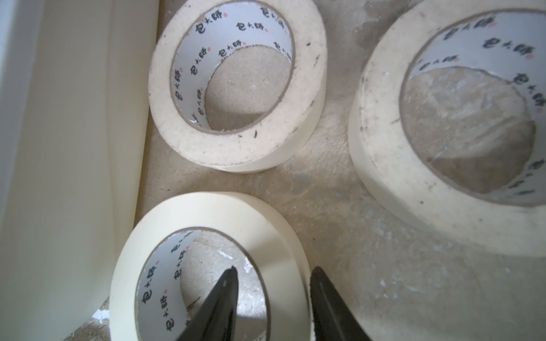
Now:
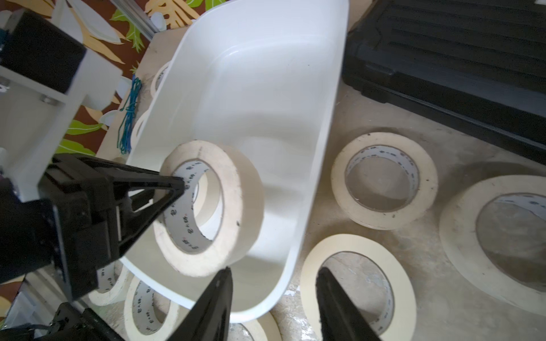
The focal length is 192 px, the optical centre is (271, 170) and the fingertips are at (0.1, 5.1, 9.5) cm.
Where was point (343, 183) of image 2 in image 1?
[167, 97]
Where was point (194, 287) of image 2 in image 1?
out of view
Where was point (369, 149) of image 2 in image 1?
[211, 21]
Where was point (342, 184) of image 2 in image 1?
[166, 100]
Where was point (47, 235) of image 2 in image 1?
out of view
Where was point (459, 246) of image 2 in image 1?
[374, 160]
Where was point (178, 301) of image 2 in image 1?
out of view
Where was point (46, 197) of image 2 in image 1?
out of view
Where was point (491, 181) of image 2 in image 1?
[418, 9]
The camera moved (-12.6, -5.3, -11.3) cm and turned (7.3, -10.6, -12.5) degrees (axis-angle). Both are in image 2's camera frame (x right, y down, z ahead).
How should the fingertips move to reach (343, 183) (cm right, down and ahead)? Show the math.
In image 1: (167, 97)
Lens distortion: small
Corrected for the turn = (167, 97) rotated by (-7.3, 10.6, 12.5) degrees = (226, 113)
Parallax in x = 226 - 343 = -117 px
Pixels from centre = 226 - 271 = -45 px
Depth = (focal length * move right - pixels from centre * move ahead) / parallax = (192 * (-12.6) - (-45) * (-11.3)) / (-117) = (-2419.2 - 508.5) / (-117) = -2927.7 / (-117) = 25.0 cm
Right of the camera = (x - centre x) * depth / focal length = (343 - 271) * 25.0 / 192 = 9.4 cm
Down from the camera = (y - centre y) * depth / focal length = (183 - 170) * 25.0 / 192 = 1.7 cm
From the fingertips = (right, down, depth) - fingertips = (9.4, 1.7, 25.0) - (0.1, 5.1, 9.5) = (9.3, -3.4, 15.5) cm
Would the fingertips close on that exact spot? no
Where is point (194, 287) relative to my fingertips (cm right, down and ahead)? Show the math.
In image 1: out of view, so can't triangulate
Estimated depth ~ 24.8 cm
Right of the camera ~ -10.0 cm
Down from the camera ~ 14.2 cm
From the fingertips = (right, down, depth) - fingertips = (-10.0, 14.2, 24.8) - (0.1, 5.1, 9.5) = (-10.1, 9.1, 15.3) cm
Would the fingertips close on that exact spot? no
